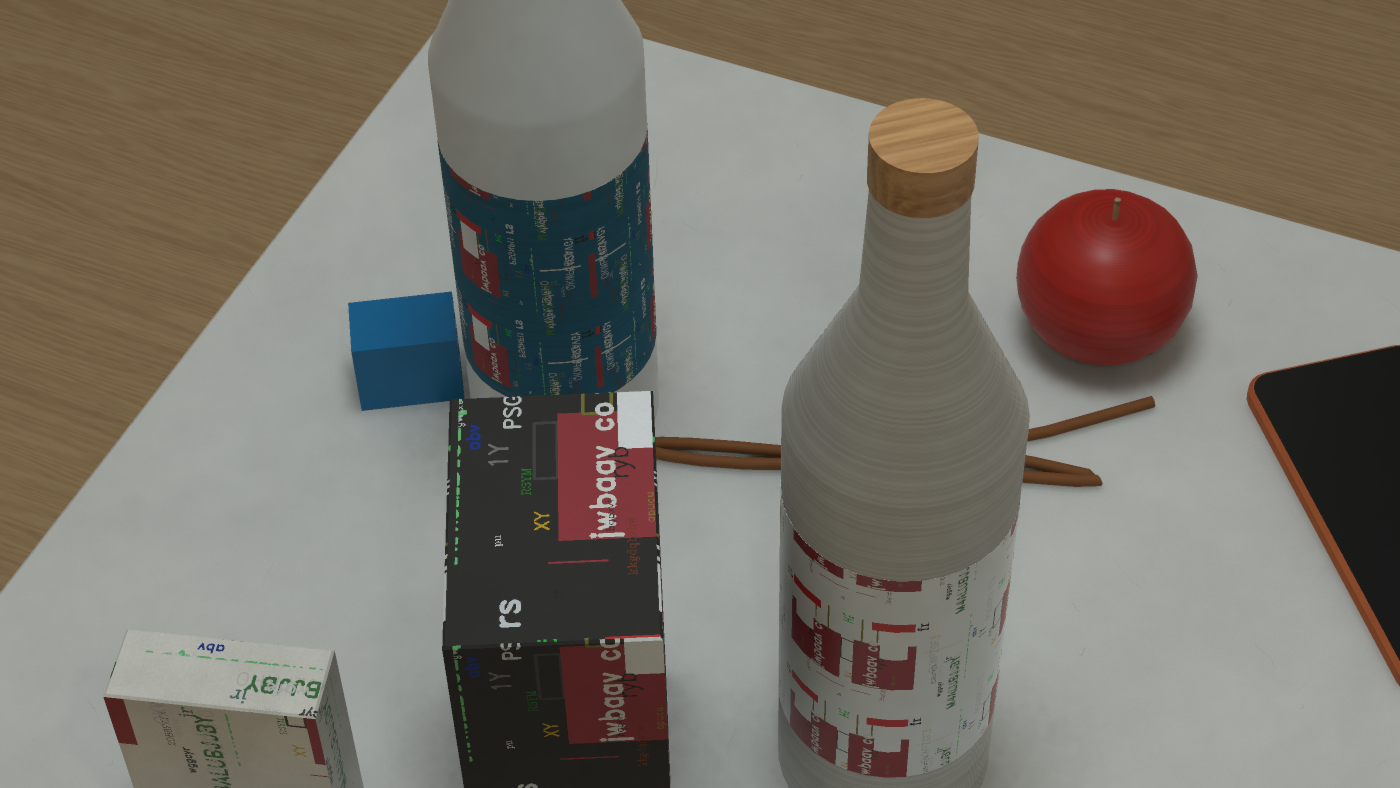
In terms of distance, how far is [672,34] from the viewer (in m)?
2.147

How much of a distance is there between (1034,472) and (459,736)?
300 mm

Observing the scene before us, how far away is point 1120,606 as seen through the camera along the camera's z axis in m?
0.964

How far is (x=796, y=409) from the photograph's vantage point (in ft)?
2.538

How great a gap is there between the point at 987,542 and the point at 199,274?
4.209 feet

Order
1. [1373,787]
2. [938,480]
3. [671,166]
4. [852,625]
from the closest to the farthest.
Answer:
1. [938,480]
2. [852,625]
3. [1373,787]
4. [671,166]

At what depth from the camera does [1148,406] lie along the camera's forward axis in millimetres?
1025

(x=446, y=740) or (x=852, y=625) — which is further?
(x=446, y=740)

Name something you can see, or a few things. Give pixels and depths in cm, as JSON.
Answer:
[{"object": "box", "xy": [555, 592], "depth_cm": 77.5}]

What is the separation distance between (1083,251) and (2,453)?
1081mm

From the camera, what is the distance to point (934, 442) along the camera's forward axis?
0.750m

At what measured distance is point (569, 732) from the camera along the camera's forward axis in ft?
2.620

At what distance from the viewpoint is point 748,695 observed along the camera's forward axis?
0.940 m

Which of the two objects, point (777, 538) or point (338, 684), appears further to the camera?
point (777, 538)

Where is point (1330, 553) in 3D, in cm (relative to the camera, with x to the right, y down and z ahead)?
(24.0, 6.1, 97.4)

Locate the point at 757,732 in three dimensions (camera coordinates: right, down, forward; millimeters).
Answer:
(21, 123, 929)

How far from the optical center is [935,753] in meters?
0.862

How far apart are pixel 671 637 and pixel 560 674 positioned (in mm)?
186
